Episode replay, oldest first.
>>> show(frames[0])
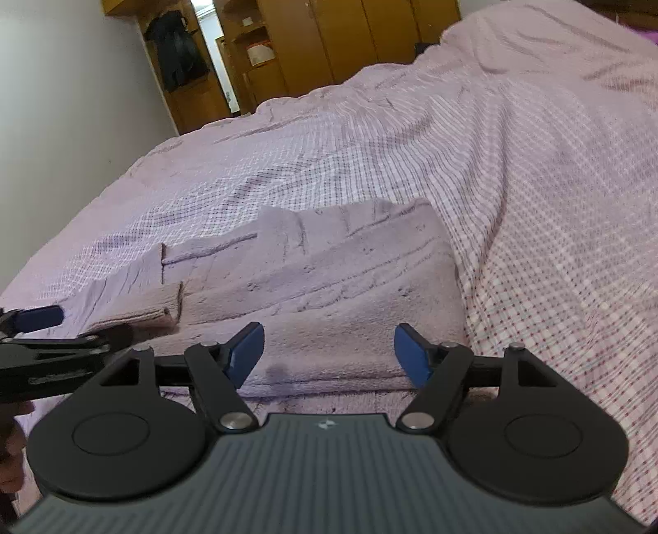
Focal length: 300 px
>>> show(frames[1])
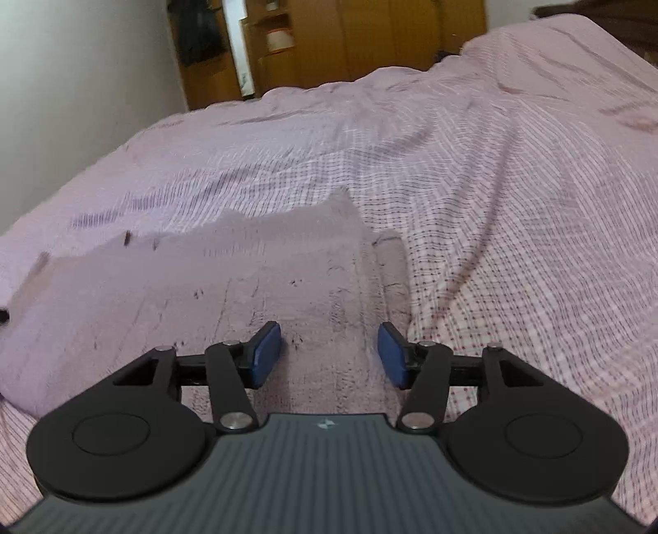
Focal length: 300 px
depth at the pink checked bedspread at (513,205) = 27 cm.
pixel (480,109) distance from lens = 45 cm.
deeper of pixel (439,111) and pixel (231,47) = Pixel (231,47).
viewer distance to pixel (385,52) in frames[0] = 215 cm.
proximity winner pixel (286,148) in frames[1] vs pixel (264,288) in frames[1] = Pixel (264,288) in frames[1].
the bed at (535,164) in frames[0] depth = 28 cm.
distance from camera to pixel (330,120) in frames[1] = 65 cm.
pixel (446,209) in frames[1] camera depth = 28 cm.
